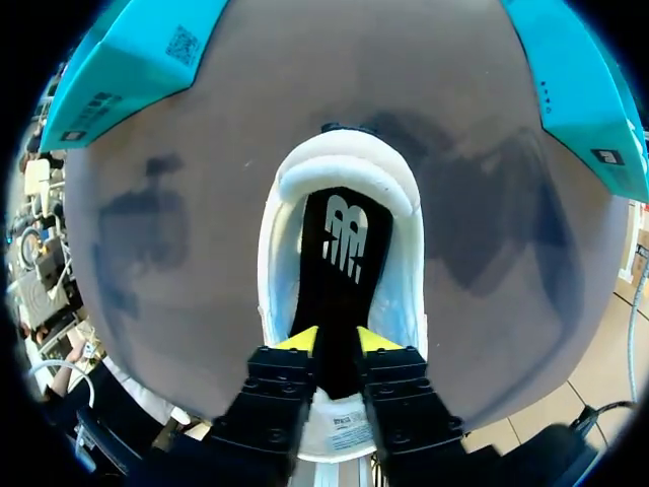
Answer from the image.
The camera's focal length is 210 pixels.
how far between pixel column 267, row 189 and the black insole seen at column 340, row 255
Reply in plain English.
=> Looks like 9.0 centimetres.
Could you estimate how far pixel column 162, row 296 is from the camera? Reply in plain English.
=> About 21.3 centimetres from the camera.
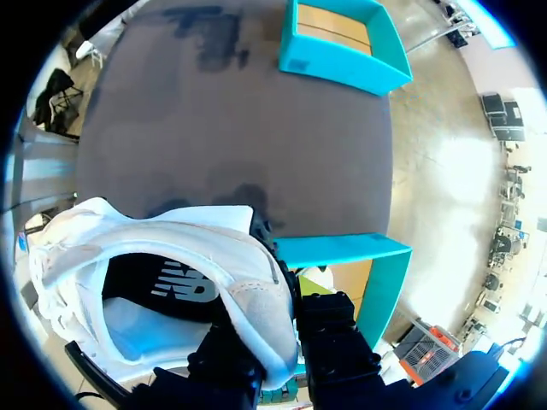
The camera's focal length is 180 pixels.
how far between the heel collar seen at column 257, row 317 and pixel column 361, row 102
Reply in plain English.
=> Looks like 51.3 centimetres.
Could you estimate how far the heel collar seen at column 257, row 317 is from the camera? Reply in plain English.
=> About 6.2 centimetres from the camera.
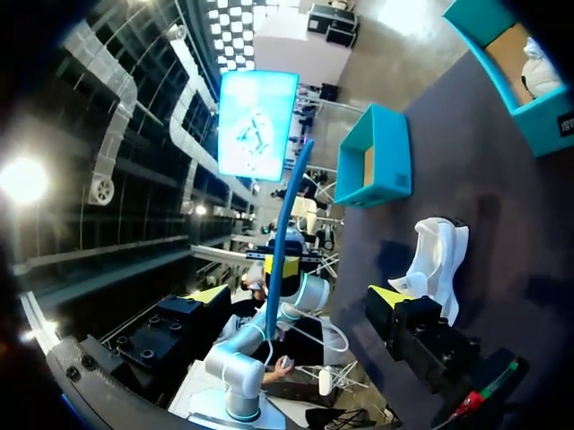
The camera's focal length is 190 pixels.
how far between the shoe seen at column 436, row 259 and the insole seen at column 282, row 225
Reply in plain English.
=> Looks like 30.2 centimetres.
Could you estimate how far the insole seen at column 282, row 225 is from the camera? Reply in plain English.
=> About 20.5 centimetres from the camera.
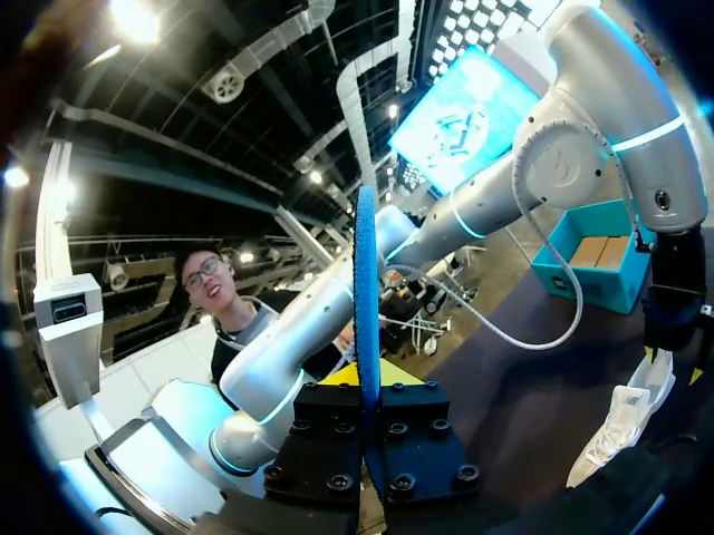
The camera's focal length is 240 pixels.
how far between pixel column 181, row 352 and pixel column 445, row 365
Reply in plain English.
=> Looks like 315.0 centimetres.
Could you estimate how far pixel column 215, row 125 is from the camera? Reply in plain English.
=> About 279.1 centimetres from the camera.
